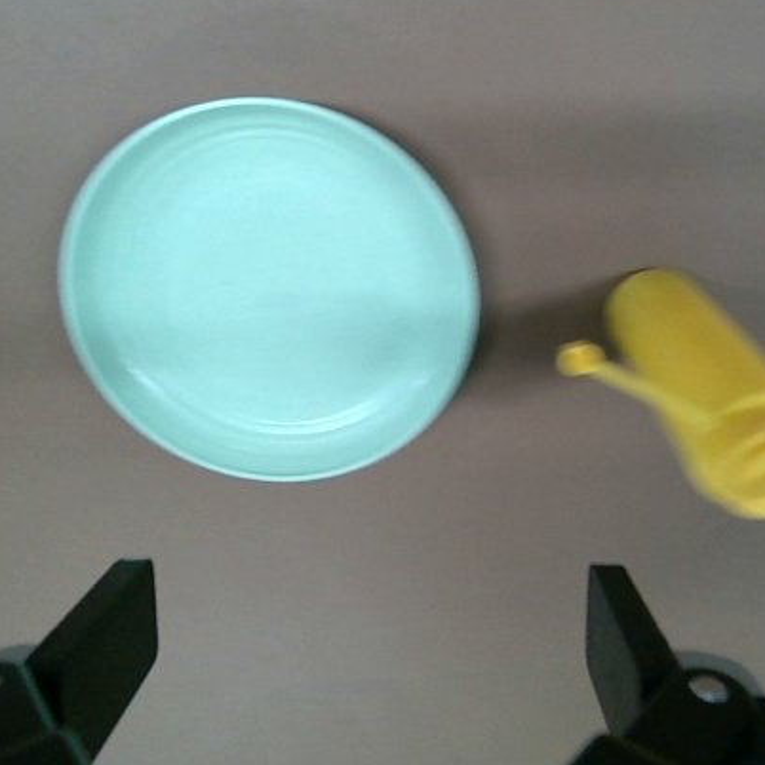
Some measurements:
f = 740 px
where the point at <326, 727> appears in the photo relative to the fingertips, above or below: Below
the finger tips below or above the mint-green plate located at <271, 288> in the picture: Below
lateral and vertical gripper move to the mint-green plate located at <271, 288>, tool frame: Left by 2.6 inches, then up by 1.9 inches
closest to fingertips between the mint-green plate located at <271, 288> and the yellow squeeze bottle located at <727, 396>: The yellow squeeze bottle
